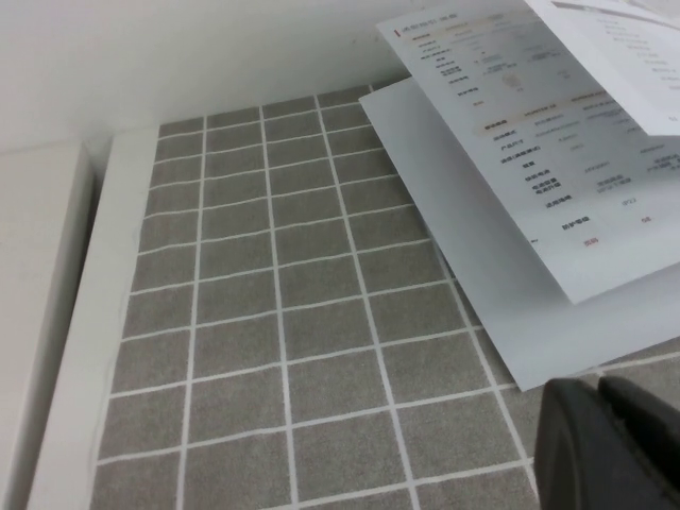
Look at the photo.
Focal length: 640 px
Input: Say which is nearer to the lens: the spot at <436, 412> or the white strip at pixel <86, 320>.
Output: the spot at <436, 412>
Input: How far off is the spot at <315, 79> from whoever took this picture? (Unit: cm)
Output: 53.4 centimetres
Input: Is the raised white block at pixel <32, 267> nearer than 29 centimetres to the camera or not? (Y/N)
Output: N
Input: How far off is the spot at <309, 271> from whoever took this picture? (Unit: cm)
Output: 36.2 centimetres
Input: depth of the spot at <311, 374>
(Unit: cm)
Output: 30.5 centimetres
